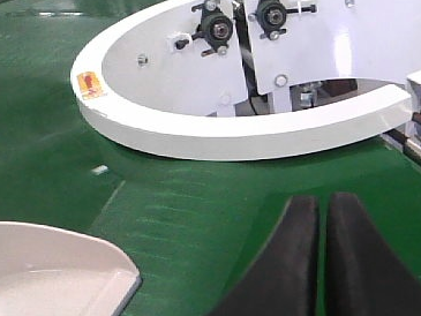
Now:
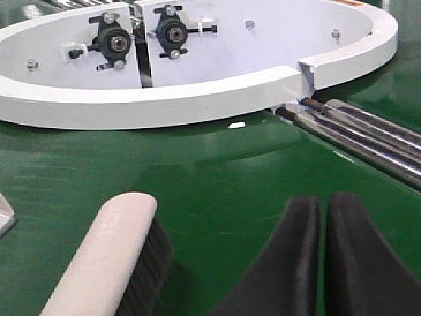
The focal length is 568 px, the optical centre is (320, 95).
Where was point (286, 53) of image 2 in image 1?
[387, 32]
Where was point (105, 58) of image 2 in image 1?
[209, 44]
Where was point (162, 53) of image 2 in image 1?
[262, 34]
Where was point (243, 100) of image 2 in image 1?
[352, 129]
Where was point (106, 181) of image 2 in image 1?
[223, 231]
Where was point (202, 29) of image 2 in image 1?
[301, 9]
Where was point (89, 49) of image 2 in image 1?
[193, 37]
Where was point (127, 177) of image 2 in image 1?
[242, 225]
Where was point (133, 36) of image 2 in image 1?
[234, 20]
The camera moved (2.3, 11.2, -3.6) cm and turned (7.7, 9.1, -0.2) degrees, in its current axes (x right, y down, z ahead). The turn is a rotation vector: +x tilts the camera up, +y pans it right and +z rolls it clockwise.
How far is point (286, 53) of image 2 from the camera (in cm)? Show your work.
In image 1: (387, 32)
Lens distortion: small
Corrected for the turn = (387, 32) rotated by (-7.7, -9.1, 0.2) degrees = (296, 109)
Parallax in y = 109 - 53 = 56 px
Pixels from centre = 109 - 95 = 14 px
Depth = (focal length · move down - pixels from centre · move ahead) / parallax = (568 · 11.2 - 14 · (-3.6)) / 56 = (6361.6 - (-50.4)) / 56 = 6412 / 56 = 114.5 cm
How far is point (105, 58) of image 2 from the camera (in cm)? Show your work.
In image 1: (209, 44)
Lens distortion: small
Corrected for the turn = (209, 44) rotated by (-7.7, -9.1, 0.2) degrees = (112, 120)
Parallax in y = 120 - 58 = 62 px
Pixels from centre = 120 - 95 = 25 px
Depth = (focal length · move down - pixels from centre · move ahead) / parallax = (568 · 11.2 - 25 · (-3.6)) / 62 = (6361.6 - (-90)) / 62 = 6451.6 / 62 = 104.1 cm
